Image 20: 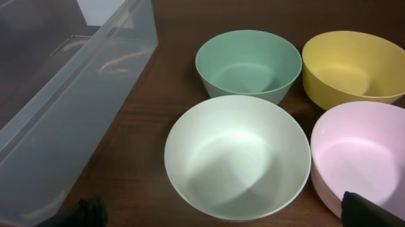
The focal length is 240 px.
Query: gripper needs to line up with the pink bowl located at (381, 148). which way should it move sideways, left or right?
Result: right
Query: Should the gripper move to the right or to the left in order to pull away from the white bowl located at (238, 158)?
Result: left
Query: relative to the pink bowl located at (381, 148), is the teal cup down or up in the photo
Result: up
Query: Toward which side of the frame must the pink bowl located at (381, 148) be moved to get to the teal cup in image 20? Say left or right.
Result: left
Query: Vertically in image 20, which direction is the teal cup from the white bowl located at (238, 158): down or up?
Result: up
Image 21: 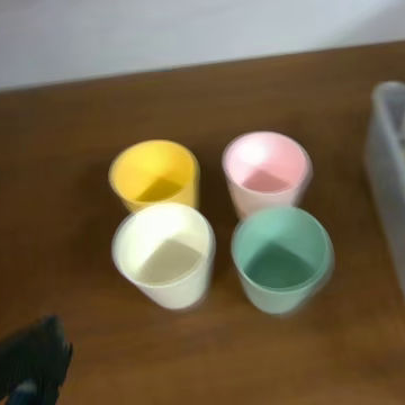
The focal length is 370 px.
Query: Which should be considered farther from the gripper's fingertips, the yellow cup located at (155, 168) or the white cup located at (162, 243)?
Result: yellow cup
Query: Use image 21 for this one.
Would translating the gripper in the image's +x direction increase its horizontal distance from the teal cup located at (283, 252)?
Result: nope
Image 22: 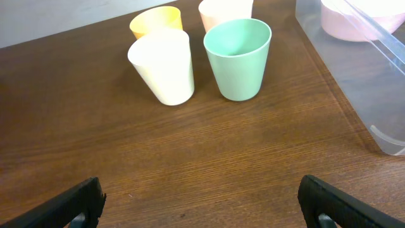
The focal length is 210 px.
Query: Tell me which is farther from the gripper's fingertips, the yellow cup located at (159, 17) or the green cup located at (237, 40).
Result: yellow cup
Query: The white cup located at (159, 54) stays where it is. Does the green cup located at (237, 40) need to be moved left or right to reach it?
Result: left
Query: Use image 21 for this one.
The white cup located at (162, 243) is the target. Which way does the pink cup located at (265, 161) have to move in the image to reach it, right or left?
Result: left
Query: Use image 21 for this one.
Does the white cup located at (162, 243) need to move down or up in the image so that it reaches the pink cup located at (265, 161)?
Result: up
